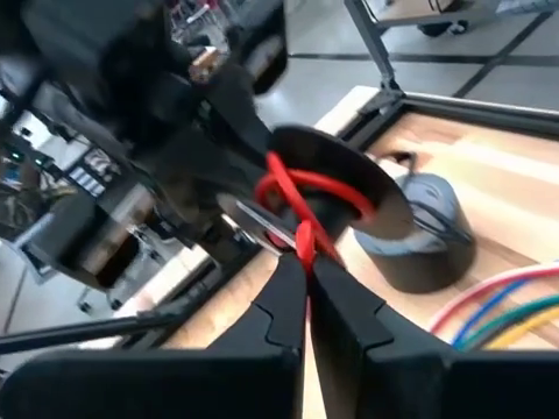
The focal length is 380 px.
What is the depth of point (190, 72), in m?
0.19
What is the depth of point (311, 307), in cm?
9.4
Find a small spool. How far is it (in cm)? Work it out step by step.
Position in the image: (422, 262)
Edge pixels: (378, 267), (459, 205)
Size in pixels = √((459 − 378)² + (267 − 205)²) = 102 px
Physical size ≈ 9.6 cm
Distance from the camera = focal length × physical size ÷ size in pixels = 380 × 9.6 ÷ 102 = 35.8 cm
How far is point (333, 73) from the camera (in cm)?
287.6
